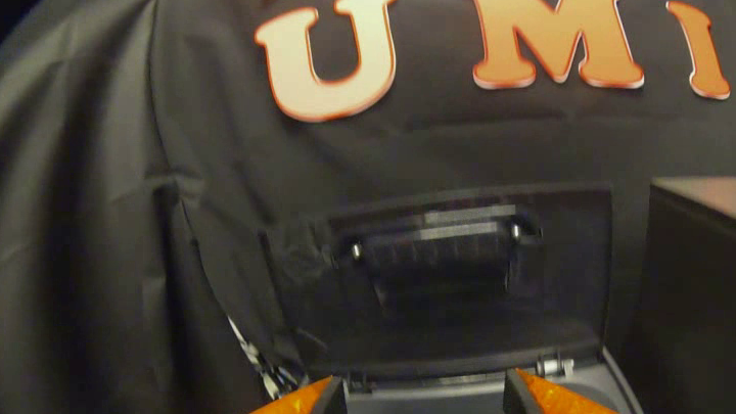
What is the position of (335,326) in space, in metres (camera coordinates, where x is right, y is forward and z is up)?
(-0.040, 0.358, -0.154)

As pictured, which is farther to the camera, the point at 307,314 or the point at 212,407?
the point at 212,407

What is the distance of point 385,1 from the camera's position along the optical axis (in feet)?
1.893

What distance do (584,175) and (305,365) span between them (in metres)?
0.641

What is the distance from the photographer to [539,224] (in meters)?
0.294

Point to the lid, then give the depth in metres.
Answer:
[463, 277], 0.310 metres

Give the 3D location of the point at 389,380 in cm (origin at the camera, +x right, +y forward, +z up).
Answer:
(2.0, 35.5, -24.0)

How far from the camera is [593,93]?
522 mm

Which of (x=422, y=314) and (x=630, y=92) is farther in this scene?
(x=630, y=92)

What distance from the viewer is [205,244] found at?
2.483 ft

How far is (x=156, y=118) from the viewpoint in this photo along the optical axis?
2.201 ft

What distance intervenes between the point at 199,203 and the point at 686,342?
35.96 inches

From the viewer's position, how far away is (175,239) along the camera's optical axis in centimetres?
70.0

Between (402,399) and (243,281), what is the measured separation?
0.629 m

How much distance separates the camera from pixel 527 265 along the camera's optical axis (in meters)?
0.299

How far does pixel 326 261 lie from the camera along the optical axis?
1.138ft

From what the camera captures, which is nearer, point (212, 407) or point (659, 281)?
point (659, 281)

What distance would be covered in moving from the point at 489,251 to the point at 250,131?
66.0 cm
